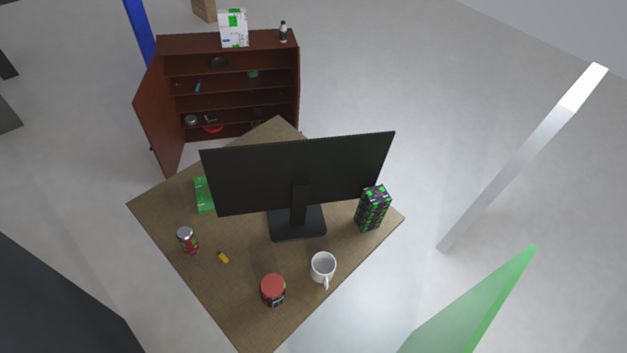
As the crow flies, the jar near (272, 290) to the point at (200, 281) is 0.28 metres.
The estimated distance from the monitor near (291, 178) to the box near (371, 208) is 0.30 metres.
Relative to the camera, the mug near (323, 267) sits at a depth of 1.21 metres.
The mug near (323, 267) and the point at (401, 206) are 1.37 metres apart.
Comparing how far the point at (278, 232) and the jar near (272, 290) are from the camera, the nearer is the jar near (272, 290).
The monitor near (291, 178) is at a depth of 1.08 metres.
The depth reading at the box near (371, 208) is 1.15 metres.
